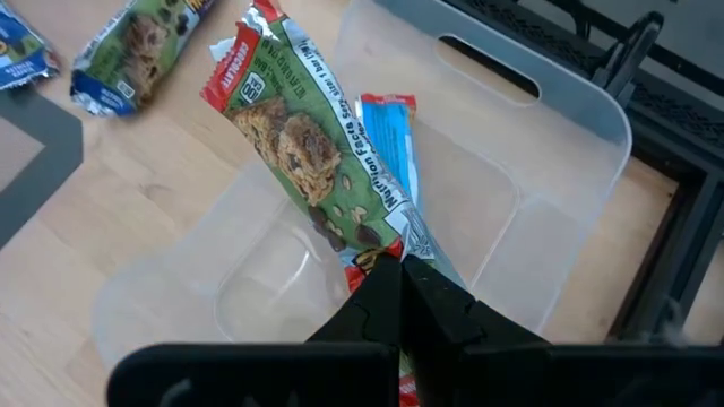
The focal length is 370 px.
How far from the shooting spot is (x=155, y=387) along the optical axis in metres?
0.036

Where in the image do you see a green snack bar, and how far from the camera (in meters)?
(301, 135), 0.111 meters

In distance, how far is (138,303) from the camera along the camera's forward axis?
0.655ft

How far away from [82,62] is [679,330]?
359 mm

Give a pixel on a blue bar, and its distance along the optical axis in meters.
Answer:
[389,147], 0.203 meters

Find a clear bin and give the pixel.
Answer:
(543,170)

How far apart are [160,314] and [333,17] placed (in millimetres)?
220

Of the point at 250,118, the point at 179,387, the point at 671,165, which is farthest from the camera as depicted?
the point at 671,165

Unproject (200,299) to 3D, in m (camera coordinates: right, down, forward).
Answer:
(-0.089, 0.051, 0.201)

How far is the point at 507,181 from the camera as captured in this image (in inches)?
8.90

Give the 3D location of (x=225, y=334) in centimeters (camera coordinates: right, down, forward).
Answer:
(-7.4, 6.8, 19.7)

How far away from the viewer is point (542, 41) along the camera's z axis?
240mm

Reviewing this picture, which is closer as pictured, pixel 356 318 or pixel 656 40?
pixel 356 318

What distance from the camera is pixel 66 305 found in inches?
7.81

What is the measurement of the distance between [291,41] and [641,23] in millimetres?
229

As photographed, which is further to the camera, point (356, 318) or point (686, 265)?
point (686, 265)

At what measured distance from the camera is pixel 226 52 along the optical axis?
0.378ft

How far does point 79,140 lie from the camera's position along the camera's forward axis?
226 millimetres

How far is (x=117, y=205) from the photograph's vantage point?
21.5cm

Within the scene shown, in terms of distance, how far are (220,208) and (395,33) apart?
0.166m
